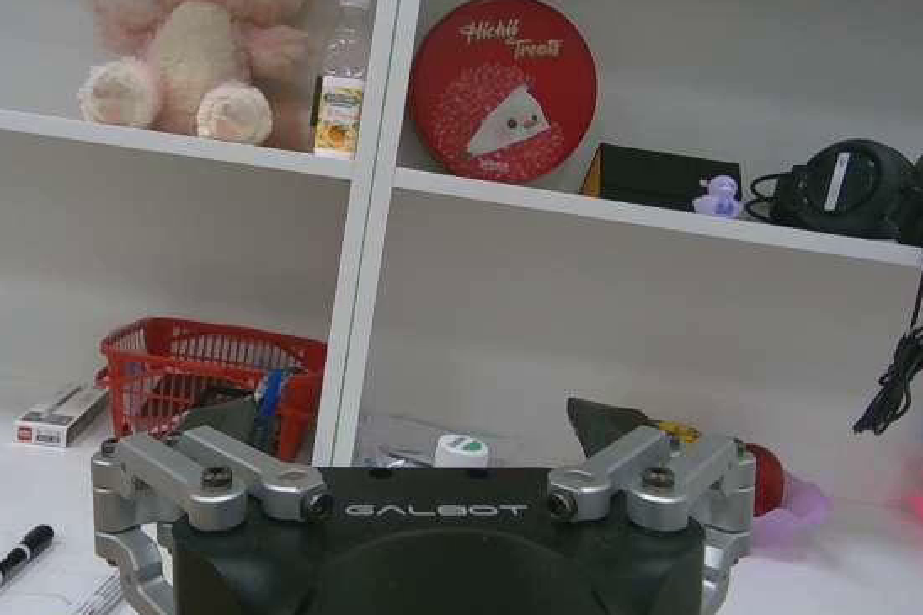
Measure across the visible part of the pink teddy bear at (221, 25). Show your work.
True size ≈ 23.5 cm
Edge pixels: (95, 8), (306, 38)
Size in pixels = √((306 - 95)² + (38 - 8)²) = 213 px
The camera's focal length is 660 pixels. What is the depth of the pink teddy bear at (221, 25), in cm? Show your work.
Distance from the camera = focal length · true size / size in pixels = 660 · 23.5 / 213 = 72.8 cm
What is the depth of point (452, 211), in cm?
84.8
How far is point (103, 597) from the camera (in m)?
0.464
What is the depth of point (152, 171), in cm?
84.7
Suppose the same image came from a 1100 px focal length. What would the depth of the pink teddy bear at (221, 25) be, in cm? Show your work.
Distance from the camera = focal length · true size / size in pixels = 1100 · 23.5 / 213 = 121.4 cm
